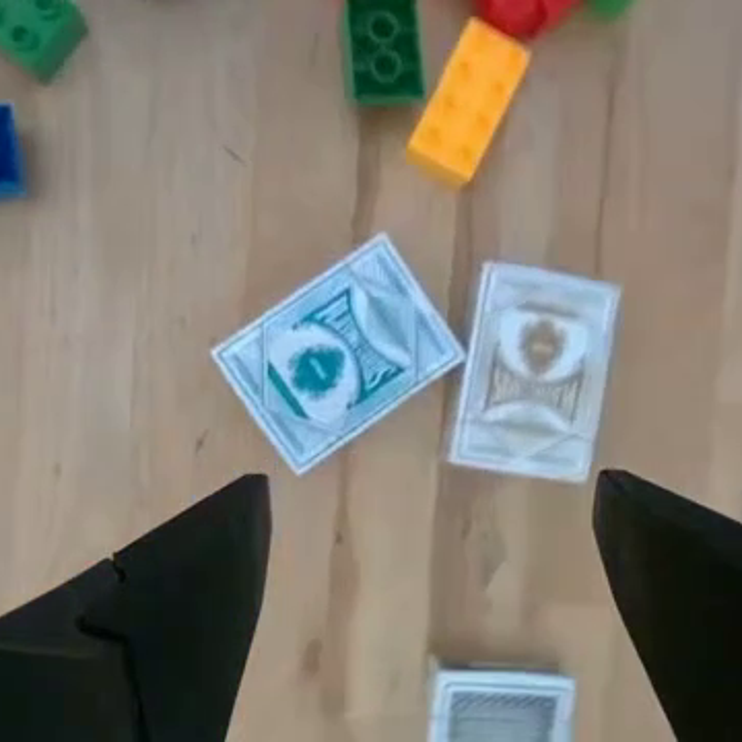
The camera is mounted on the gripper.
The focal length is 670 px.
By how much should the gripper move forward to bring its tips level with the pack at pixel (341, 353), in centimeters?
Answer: In the pointing direction, the distance still to close between the jaws and the pack at pixel (341, 353) is 17.5 centimeters.
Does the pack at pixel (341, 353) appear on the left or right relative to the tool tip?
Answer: The pack at pixel (341, 353) is positioned to the gripper's left.
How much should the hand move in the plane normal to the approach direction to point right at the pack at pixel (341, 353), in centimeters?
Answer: The alignment correction needed for the pack at pixel (341, 353) in the gripper frame is 2.1 centimeters left and 3.2 centimeters down.
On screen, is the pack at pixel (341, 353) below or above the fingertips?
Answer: The pack at pixel (341, 353) appears above the fingertips in the camera image.
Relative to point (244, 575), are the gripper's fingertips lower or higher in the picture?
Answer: In the picture, the gripper's fingertips appear higher than point (244, 575).
